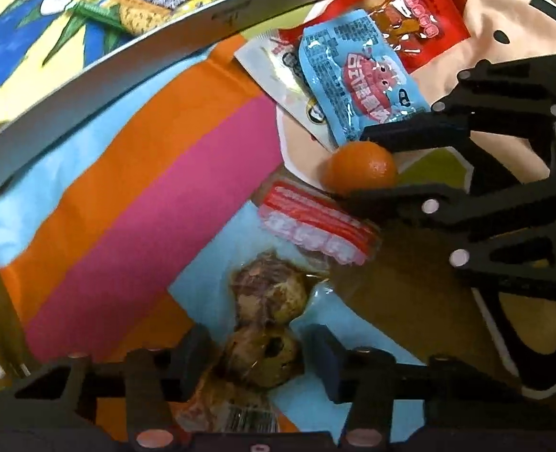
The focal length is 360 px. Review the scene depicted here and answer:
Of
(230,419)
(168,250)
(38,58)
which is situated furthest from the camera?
(38,58)

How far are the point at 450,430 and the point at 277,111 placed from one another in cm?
17.9

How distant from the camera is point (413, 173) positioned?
0.192 metres

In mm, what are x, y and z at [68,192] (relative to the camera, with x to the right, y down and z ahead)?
(-110, -19, 166)

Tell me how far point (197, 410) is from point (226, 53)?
0.608 feet

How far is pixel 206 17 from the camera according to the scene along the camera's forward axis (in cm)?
15.8

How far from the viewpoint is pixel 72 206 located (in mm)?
162

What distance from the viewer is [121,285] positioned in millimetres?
149

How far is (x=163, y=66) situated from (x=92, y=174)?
0.070 metres

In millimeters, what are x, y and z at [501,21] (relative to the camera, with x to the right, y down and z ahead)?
(171, -158, 199)

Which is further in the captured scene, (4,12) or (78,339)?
(4,12)

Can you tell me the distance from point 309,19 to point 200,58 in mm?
75

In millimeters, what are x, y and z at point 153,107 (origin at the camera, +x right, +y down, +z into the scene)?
(-66, -65, 176)

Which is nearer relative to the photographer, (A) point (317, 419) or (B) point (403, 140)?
(A) point (317, 419)

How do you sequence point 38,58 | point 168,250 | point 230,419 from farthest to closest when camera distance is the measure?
point 38,58
point 168,250
point 230,419

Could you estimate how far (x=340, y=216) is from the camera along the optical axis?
180 millimetres

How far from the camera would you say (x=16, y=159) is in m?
0.150

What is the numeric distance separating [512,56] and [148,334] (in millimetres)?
281

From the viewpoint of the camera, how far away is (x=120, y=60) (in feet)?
0.487

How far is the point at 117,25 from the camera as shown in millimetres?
173

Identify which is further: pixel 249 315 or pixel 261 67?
pixel 261 67

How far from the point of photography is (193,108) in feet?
0.589

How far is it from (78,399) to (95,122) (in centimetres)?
15.9
